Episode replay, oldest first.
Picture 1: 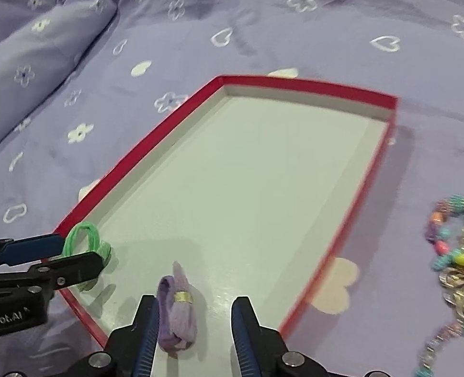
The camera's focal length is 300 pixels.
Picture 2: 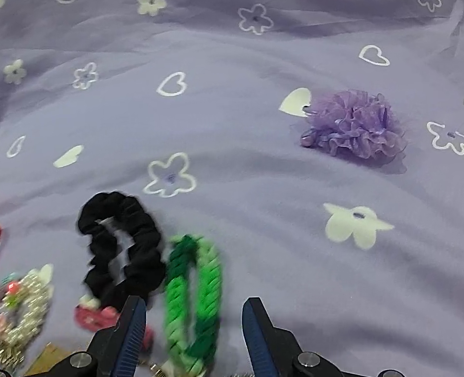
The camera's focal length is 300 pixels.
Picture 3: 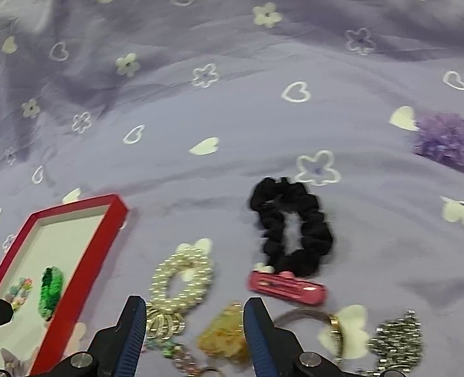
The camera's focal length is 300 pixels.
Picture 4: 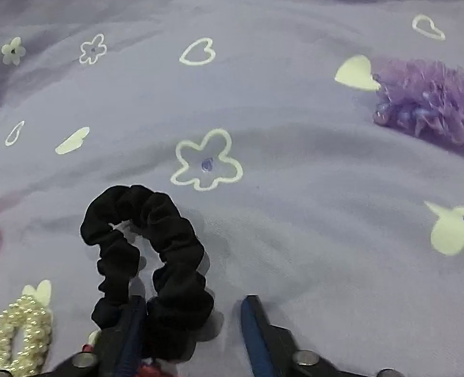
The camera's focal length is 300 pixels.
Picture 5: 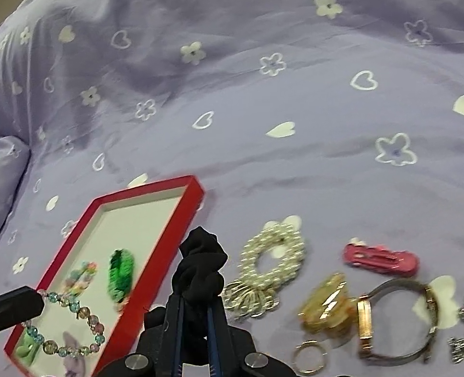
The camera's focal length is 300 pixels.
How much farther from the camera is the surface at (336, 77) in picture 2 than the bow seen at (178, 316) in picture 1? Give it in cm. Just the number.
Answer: 12.9
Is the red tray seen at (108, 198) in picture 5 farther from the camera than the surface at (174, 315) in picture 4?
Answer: Yes.
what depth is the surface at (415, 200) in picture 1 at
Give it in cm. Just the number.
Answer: 18.7
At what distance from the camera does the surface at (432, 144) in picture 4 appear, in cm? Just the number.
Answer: 13.4
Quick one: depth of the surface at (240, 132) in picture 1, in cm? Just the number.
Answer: 29.3
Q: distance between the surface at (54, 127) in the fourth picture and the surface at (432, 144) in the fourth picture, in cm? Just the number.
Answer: 32.1
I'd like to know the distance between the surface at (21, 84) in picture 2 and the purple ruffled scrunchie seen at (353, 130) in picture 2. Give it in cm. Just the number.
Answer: 46.8
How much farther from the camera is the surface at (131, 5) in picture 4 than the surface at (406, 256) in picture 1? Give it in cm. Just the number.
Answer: 13.2
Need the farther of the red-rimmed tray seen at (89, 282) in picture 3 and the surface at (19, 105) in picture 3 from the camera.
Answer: surface at (19, 105) in picture 3
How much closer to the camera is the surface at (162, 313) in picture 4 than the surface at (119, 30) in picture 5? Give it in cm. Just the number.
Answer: 36.9
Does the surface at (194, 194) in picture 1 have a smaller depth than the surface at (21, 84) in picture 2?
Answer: Yes.
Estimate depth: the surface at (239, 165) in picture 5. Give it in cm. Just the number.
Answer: 35.2
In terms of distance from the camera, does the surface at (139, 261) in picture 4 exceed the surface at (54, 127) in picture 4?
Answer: No.
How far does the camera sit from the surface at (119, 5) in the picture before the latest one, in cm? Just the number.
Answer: 29.6
